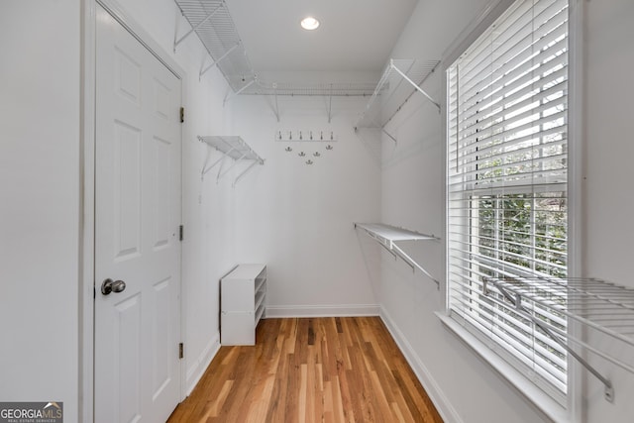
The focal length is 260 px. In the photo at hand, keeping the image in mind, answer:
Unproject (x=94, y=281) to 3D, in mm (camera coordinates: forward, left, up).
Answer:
(1059, 900, -285)

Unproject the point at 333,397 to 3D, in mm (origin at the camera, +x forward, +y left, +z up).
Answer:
(1757, -110, -1251)

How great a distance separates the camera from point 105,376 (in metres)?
1.12

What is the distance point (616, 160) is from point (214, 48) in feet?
8.12

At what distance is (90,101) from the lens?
103 centimetres

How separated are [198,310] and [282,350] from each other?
835mm

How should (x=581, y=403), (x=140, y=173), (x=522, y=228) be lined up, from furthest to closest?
(x=140, y=173), (x=522, y=228), (x=581, y=403)

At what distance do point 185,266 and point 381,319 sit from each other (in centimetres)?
214

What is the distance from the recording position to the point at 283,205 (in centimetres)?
303

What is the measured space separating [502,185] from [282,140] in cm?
234

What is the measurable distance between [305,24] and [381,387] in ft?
9.50

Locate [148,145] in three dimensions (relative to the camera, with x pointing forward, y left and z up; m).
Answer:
(1.41, 0.91, 0.36)

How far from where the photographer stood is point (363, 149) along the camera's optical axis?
305 centimetres

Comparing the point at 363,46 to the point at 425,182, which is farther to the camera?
the point at 363,46

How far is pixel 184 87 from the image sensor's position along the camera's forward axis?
1.77m

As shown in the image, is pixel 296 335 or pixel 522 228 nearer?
pixel 522 228

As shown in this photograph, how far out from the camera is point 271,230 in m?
3.02

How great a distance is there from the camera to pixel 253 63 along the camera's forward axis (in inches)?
111

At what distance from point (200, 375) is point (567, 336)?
7.35 feet

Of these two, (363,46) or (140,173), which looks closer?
(140,173)

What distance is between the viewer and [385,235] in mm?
1929

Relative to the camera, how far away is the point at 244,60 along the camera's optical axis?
8.36 feet

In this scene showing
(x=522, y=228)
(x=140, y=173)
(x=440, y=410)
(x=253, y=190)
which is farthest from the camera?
(x=253, y=190)
